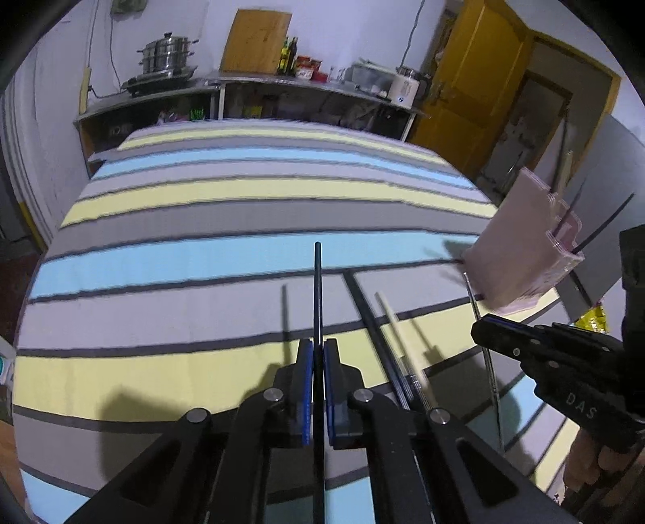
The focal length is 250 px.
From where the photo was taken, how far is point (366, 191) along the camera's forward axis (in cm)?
31.3

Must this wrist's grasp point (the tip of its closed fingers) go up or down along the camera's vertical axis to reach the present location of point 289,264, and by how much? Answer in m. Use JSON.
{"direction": "up", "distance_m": 0.049}

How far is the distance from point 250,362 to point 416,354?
125 millimetres

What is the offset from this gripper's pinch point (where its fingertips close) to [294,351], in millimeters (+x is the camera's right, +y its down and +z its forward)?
(-17, 12, 32)

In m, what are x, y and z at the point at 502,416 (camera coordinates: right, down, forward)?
(0.166, 0.122, 0.154)

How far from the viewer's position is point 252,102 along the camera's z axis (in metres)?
1.101

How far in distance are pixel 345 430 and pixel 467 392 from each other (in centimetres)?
16.0

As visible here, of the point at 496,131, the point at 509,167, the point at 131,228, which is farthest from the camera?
the point at 509,167

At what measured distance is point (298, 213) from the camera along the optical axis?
9.88 inches

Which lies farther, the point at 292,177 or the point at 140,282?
the point at 292,177

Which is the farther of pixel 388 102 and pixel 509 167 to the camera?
pixel 509 167

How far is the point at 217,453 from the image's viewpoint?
6.1 cm

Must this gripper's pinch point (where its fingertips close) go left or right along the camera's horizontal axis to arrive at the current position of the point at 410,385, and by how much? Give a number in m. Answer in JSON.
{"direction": "right", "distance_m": 0.067}

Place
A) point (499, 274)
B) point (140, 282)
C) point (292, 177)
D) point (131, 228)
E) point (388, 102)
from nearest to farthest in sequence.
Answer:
point (140, 282)
point (131, 228)
point (499, 274)
point (292, 177)
point (388, 102)

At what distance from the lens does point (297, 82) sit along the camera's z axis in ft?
2.789

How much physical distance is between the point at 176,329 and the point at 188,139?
0.349m

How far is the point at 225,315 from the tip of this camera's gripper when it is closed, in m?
0.075

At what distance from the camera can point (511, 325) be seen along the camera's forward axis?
0.128m

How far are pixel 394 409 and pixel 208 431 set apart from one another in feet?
0.196

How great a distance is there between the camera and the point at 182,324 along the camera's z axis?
15.3cm

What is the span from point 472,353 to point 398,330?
0.273ft

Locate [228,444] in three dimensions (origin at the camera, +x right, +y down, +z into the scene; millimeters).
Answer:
(-25, 44, 53)

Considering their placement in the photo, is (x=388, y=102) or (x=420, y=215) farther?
(x=388, y=102)

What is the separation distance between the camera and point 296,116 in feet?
4.125

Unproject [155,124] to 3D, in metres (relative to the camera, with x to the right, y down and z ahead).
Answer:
(-0.783, -0.750, 0.802)

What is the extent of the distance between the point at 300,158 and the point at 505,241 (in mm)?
298

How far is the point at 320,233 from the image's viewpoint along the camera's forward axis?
0.239m
